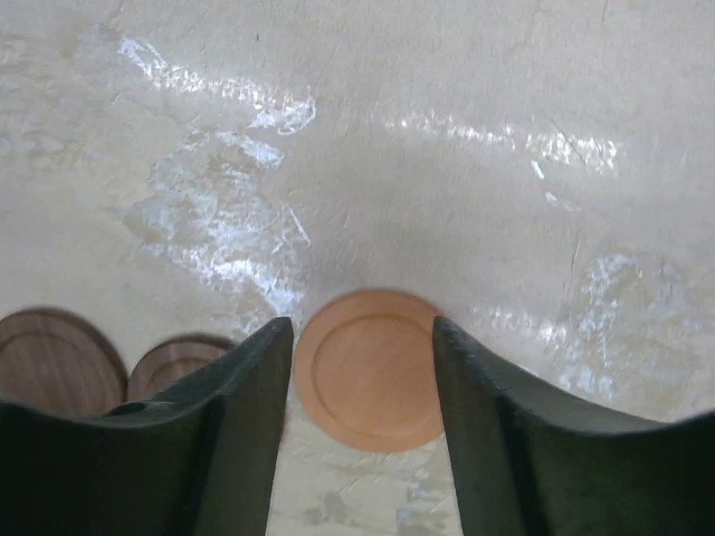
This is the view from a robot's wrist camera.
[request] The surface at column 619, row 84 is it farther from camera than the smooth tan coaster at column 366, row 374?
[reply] No
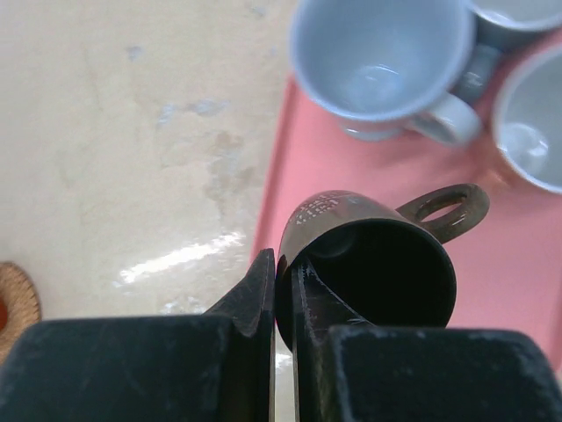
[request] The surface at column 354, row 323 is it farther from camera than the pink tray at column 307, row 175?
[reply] No
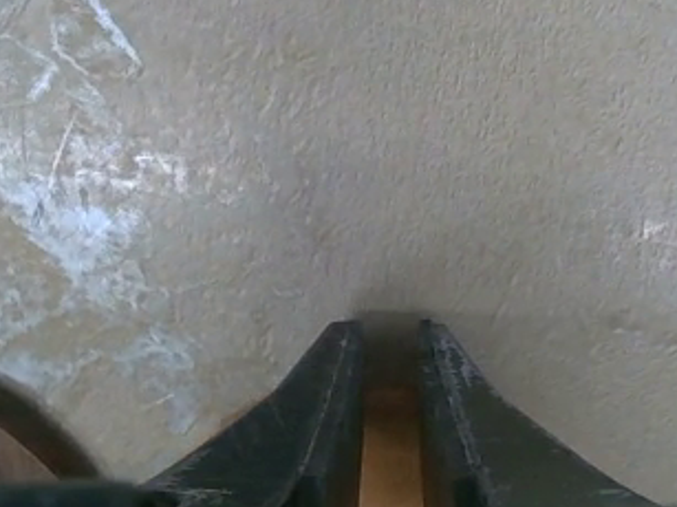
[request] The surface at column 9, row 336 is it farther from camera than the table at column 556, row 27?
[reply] Yes
